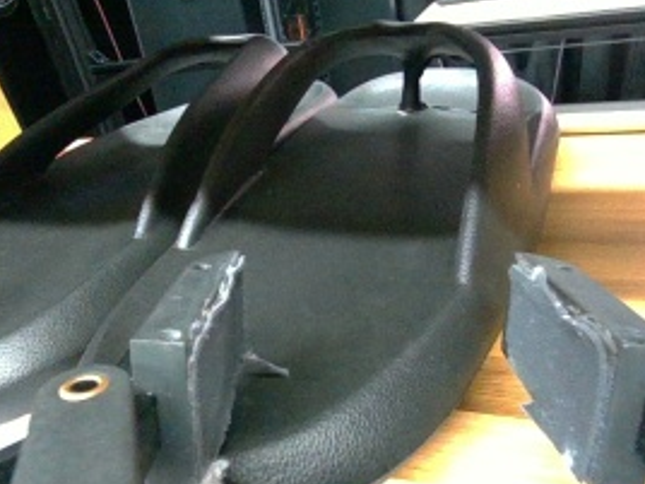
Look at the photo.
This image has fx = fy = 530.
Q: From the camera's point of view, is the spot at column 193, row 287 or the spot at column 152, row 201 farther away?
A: I'd go with the spot at column 152, row 201.
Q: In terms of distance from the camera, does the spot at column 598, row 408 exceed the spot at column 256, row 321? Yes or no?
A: No.
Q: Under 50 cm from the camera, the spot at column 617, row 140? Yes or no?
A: Yes.
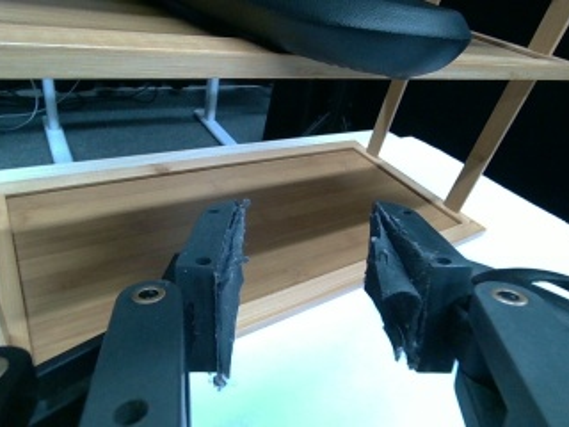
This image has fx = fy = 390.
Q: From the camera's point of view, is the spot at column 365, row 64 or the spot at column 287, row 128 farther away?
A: I'd go with the spot at column 287, row 128.
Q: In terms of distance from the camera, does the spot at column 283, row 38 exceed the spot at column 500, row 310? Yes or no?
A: Yes.
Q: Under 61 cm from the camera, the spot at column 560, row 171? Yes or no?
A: No.
